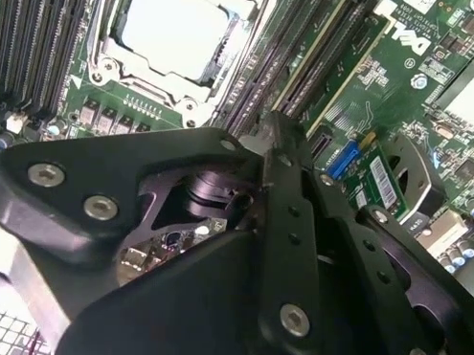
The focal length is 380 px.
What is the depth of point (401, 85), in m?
0.197
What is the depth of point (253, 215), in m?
0.101
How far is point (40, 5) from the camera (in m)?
0.186
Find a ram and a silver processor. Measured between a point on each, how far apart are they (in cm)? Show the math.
Ram: at (330, 48), depth ≈ 18.5 cm
Silver processor: at (175, 23), depth ≈ 18.1 cm
Difference across the image ≈ 7.6 cm
Depth difference = 18.5 - 18.1 = 0.4 cm
Total distance = sqrt(difference across the image^2 + depth difference^2) = sqrt(7.6^2 + 0.4^2) = 7.6 cm
